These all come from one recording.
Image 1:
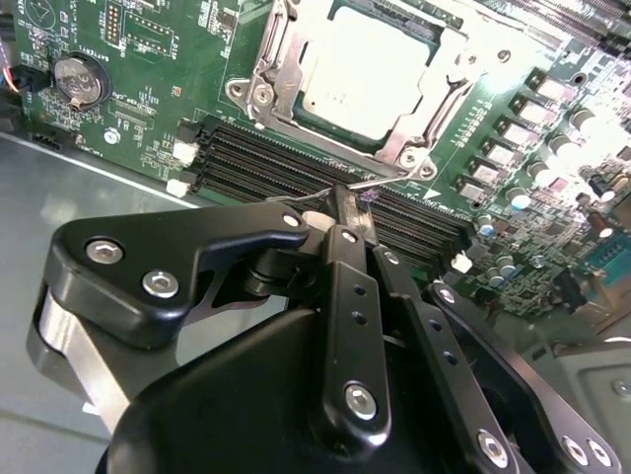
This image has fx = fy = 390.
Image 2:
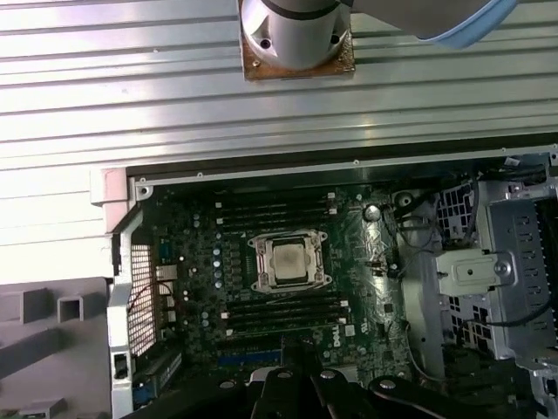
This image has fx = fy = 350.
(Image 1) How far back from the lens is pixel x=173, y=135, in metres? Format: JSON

{"estimate_m": 0.188}

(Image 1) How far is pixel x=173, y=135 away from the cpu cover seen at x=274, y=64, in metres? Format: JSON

{"estimate_m": 0.065}

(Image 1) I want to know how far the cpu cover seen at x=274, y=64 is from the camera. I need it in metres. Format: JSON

{"estimate_m": 0.156}

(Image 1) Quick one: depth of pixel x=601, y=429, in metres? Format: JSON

{"estimate_m": 0.157}

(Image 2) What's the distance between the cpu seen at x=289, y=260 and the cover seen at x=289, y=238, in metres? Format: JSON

{"estimate_m": 0.028}

